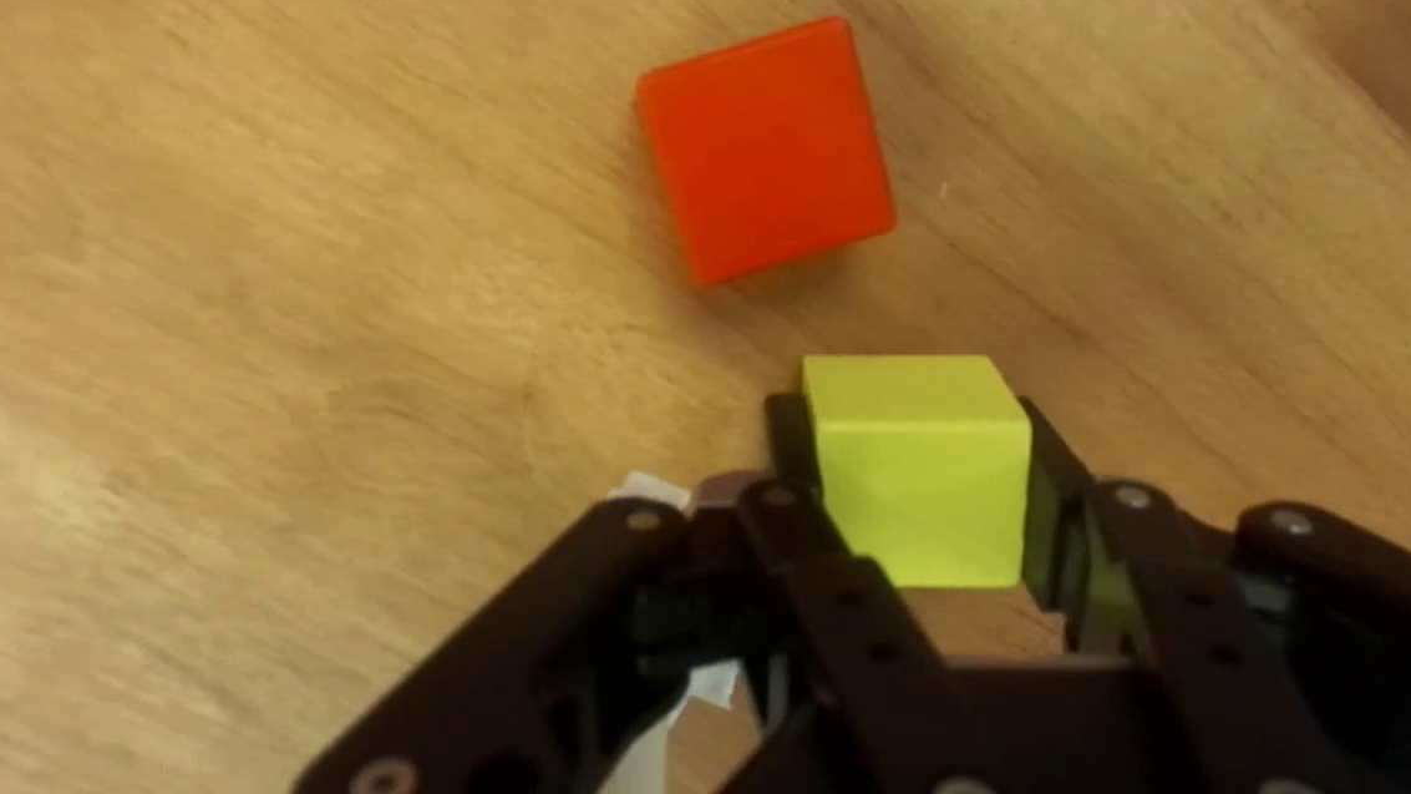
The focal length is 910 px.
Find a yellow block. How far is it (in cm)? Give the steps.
Position in the image: (925, 506)
Edge pixels: (917, 355), (917, 588)
Span in pixels = 588 - 355 = 233 px
Real span ≈ 4.1 cm
Distance from the camera = focal length * real span / span in pixels = 910 * 4.1 / 233 = 16.0 cm
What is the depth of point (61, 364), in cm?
15.7
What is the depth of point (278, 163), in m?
0.154
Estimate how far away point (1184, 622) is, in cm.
9.3
